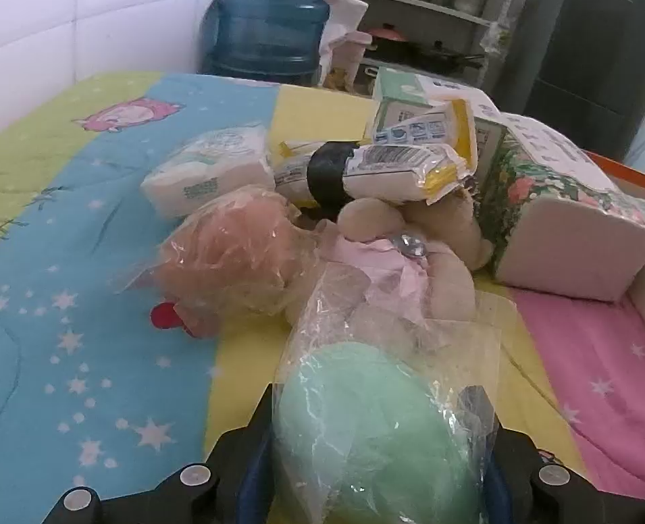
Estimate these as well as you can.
**Question:** Tell me how far into the scene the surface at (606, 144) sits, measured from the camera. Answer in cm. Roughly is fine.
**Answer:** About 175 cm from the camera.

**Question:** How far into the scene is the surface at (391, 318), counting from the camera (cm)? Roughly is fine.
**Answer:** Depth: 11 cm.

**Question:** I want to know how far the surface at (391, 318) is from the surface at (378, 203). Answer in cm. Roughly is fine.
**Answer:** Roughly 7 cm.

**Question:** Is the surface at (117, 89) in front of the surface at (551, 208), as seen from the camera?
**Answer:** No

**Question:** Which one is farther, camera-wise: the surface at (202, 307) or the surface at (378, 203)?
**Answer:** The surface at (378, 203) is further.

**Question:** Kindly provide the distance between the surface at (117, 89) and the surface at (551, 208). Answer in cm. Roughly is fine.
**Answer:** Roughly 39 cm in a straight line.

**Question:** How far off is the surface at (170, 249) from whoever took this picture (cm)? Roughly is fine.
**Answer:** Maybe 13 cm.

**Question:** Tell me the distance between the surface at (606, 144) and the surface at (170, 249). Answer in cm. Roughly is fine.
**Answer:** approx 230 cm

